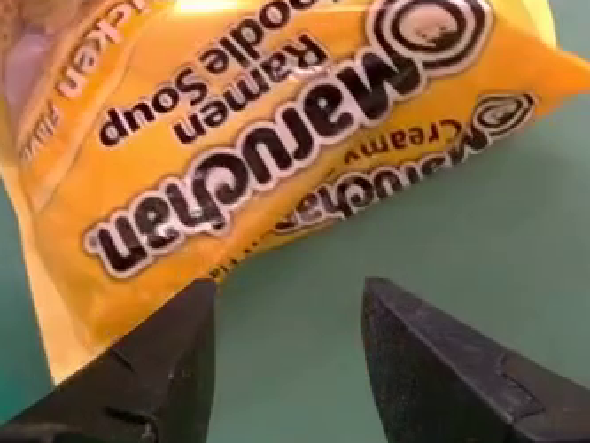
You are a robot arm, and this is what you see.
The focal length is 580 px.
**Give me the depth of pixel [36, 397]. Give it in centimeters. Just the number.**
17.2

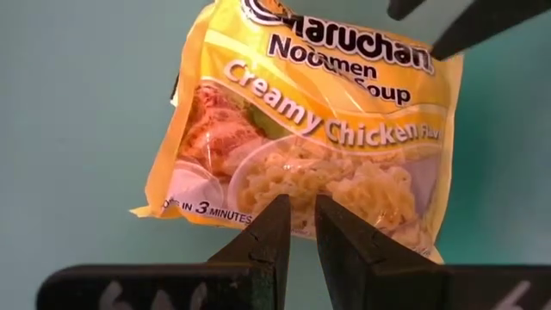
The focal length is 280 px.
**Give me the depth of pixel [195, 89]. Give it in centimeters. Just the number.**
9.9

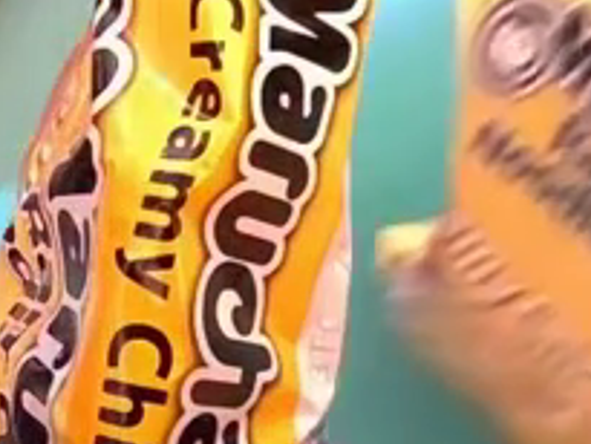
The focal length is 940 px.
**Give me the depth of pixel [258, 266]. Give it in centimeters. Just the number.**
8.4

